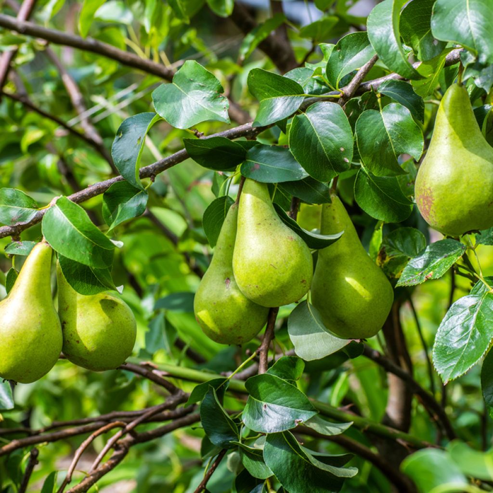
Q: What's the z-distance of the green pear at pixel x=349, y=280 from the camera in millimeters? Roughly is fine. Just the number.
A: 644
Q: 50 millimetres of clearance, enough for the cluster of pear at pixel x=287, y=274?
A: no
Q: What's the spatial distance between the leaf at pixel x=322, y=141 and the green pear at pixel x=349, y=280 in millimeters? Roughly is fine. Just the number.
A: 104
